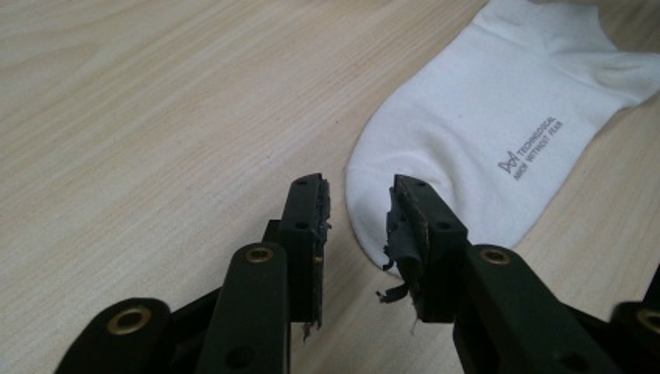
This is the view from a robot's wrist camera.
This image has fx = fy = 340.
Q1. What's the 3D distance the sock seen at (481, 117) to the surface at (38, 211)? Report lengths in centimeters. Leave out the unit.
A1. 18

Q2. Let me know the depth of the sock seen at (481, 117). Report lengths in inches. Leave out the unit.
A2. 6

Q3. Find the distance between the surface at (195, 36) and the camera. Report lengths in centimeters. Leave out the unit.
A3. 16

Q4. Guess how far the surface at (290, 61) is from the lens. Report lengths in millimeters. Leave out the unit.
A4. 162

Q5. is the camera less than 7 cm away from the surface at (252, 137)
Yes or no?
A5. No

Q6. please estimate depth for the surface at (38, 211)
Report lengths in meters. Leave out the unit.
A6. 0.12

